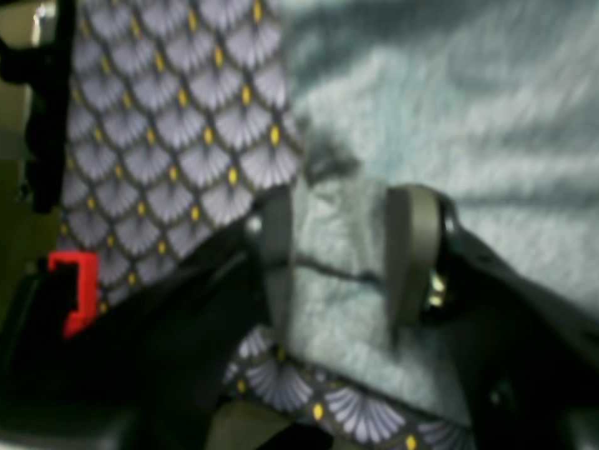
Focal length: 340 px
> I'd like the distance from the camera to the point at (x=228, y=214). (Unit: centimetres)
16.8 centimetres
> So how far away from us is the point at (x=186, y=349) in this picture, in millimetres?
73 millimetres
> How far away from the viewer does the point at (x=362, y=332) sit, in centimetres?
12.9 centimetres
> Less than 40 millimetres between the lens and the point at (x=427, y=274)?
no
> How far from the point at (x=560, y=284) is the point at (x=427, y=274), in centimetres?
4.9 centimetres
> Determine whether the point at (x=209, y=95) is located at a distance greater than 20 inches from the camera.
no
